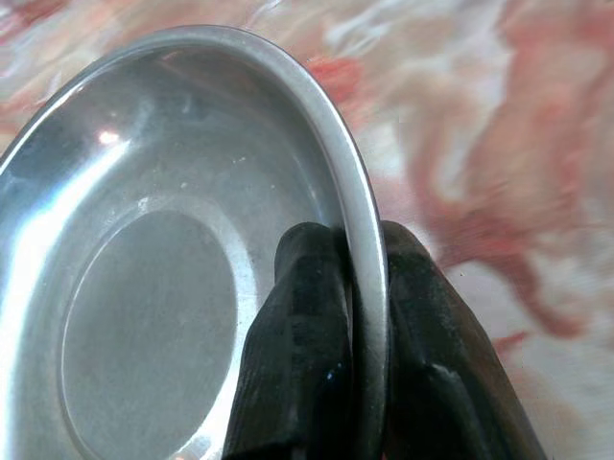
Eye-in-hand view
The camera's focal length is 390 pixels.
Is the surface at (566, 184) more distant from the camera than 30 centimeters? No.
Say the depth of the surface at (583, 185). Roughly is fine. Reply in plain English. Measured from the camera, the surface at (583, 185) is 13 centimeters away.
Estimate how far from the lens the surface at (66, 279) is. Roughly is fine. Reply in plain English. The surface at (66, 279) has a depth from the camera of 16 centimeters.
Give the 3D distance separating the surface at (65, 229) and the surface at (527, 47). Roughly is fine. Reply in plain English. From the surface at (65, 229) to the surface at (527, 47) it is 22 centimeters.
